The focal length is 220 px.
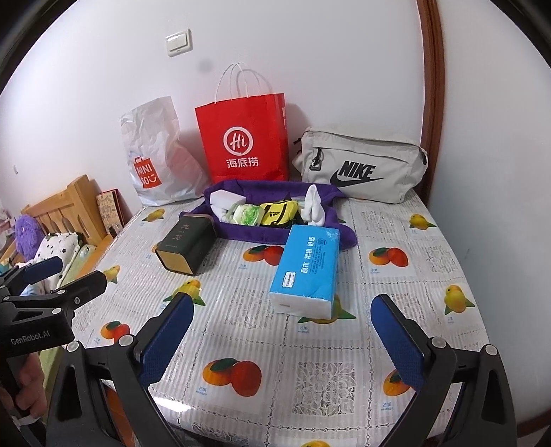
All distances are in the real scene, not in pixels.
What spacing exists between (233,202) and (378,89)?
0.568m

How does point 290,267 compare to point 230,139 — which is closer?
point 290,267

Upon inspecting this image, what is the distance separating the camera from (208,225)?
440 millimetres

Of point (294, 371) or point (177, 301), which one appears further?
point (294, 371)

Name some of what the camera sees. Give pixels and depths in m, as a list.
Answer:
- purple fabric tray (278,237): 0.440 m
- dark tea tin (186,242): 0.384 m
- blue tissue pack (308,269): 0.309 m

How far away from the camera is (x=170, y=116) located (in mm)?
500

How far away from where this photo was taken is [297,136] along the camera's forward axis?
0.664 metres

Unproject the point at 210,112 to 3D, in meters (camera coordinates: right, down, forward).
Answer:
(-0.179, -0.307, 0.522)

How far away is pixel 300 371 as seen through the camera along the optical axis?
9.37 inches

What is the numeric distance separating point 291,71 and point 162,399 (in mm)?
816

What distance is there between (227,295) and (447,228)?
2.238 ft

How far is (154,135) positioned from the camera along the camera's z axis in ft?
1.621

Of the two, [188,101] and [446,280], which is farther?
[188,101]

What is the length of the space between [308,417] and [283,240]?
326 mm

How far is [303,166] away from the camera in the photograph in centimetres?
60.4

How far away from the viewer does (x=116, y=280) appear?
39.7cm

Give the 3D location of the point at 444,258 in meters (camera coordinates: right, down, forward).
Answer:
(0.358, 0.071, 0.355)

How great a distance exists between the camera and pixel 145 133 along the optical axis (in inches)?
18.97
